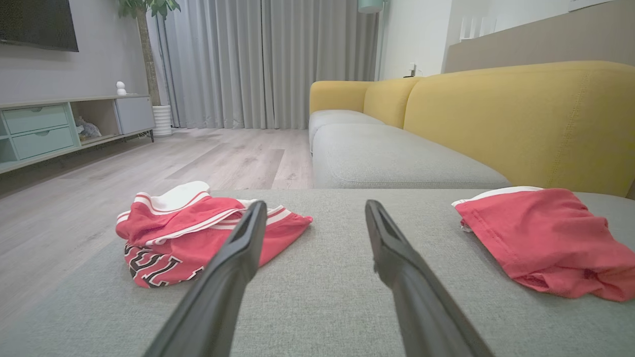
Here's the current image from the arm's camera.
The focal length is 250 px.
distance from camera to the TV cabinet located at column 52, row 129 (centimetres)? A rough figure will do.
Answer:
158 cm.
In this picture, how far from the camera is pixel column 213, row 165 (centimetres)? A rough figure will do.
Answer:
195 cm.
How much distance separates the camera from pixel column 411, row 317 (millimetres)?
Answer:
64 mm.
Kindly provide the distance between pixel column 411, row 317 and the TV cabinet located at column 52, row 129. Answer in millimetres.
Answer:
2389 mm.
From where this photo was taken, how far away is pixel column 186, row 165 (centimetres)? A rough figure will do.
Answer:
196 cm.
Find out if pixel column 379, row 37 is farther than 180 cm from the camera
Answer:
Yes.
